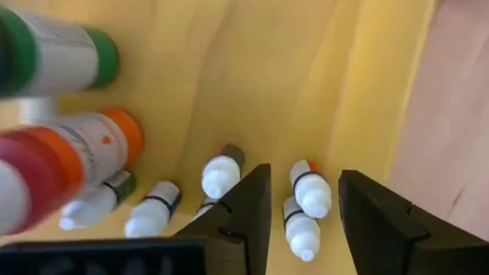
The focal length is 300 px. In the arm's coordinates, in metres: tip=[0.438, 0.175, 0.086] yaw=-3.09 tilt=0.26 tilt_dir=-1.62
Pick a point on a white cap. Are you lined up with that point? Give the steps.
White cap: pixel (6, 192)
Spot straight below the gripper: (296, 149)
Offset right in the image ≈ -0.089 m
Offset up in the image ≈ 0.004 m
Image right, in the arm's axes = (cos(yaw), sin(yaw)) = (cos(-3.09), sin(-3.09)) = (-0.999, -0.052)
Image up, in the arm's axes = (-sin(yaw), cos(yaw)) = (0.052, -0.999)
Move = offset right × image right + offset up × image up = -0.089 × (-0.999, -0.052) + 0.004 × (0.052, -0.999) = (0.089, 0.001) m
Goal = tip + move = (0.438, 0.175) + (0.089, 0.001) = (0.527, 0.176) m
Distance to move = √(0.089² + 0.001²) = 0.089 m
Lined up (within 0.02 m)? 0.089 ≥ 0.02, so no
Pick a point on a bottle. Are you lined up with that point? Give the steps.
Bottle: pixel (152, 214)
Spot straight below the gripper: (296, 149)
Offset right in the image ≈ -0.071 m
Offset up in the image ≈ -0.024 m
Image right, in the arm's axes = (cos(yaw), sin(yaw)) = (cos(-3.09), sin(-3.09)) = (-0.999, -0.052)
Image up, in the arm's axes = (-sin(yaw), cos(yaw)) = (0.052, -0.999)
Move = offset right × image right + offset up × image up = -0.071 × (-0.999, -0.052) + (-0.024) × (0.052, -0.999) = (0.070, 0.028) m
Goal = tip + move = (0.438, 0.175) + (0.070, 0.028) = (0.508, 0.203) m
Distance to move = √(0.070² + 0.028²) = 0.075 m
Lined up (within 0.02 m)? 0.075 ≥ 0.02, so no
